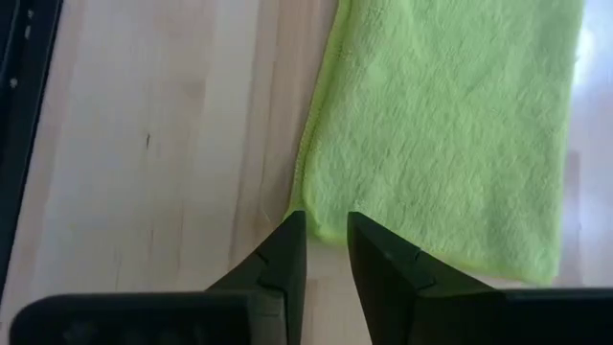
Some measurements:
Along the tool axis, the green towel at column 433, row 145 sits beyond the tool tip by 46 mm.
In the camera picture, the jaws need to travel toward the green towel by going up.
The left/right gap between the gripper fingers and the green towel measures 50 mm right.
